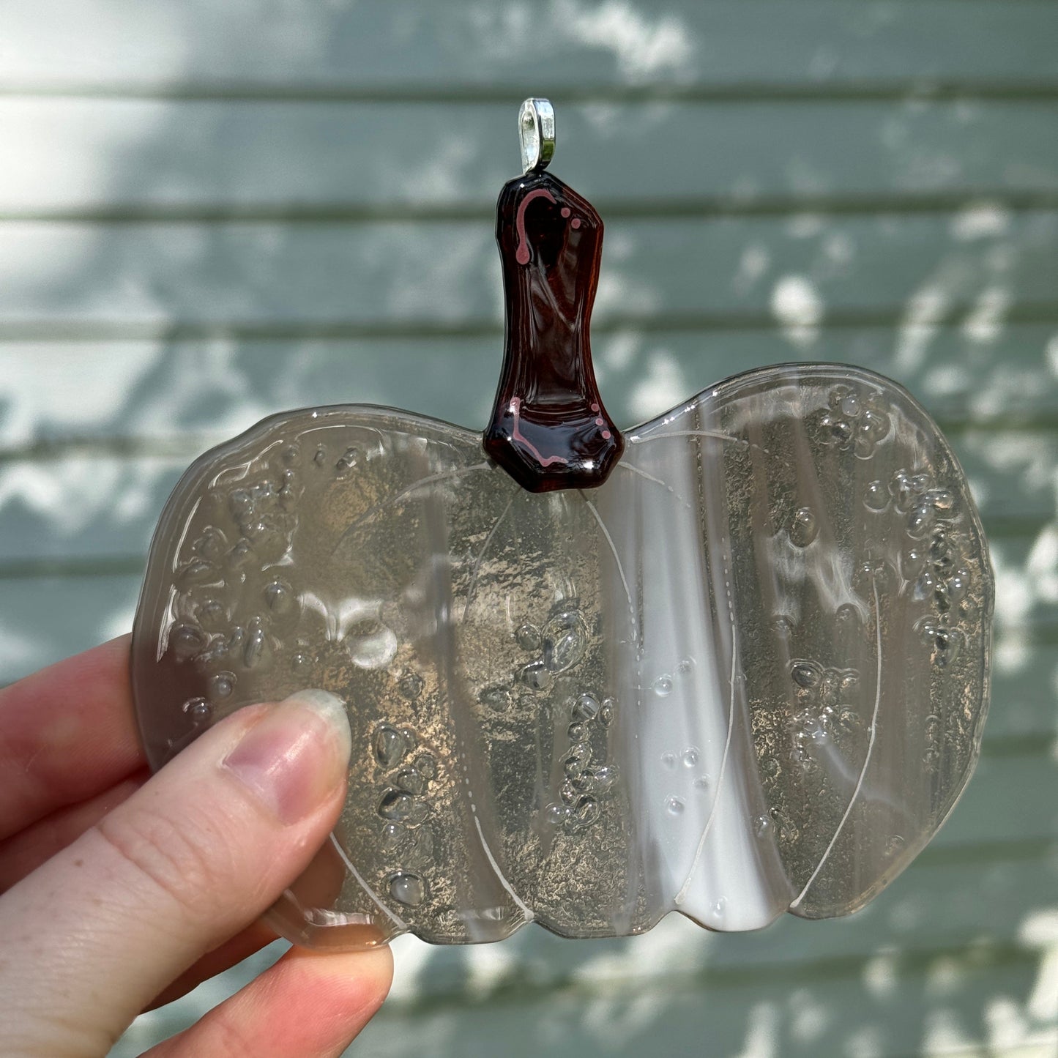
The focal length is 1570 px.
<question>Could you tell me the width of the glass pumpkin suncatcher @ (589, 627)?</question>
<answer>It measures about 104 mm.</answer>
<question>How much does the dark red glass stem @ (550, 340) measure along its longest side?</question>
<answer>Around 38 mm, longest side.</answer>
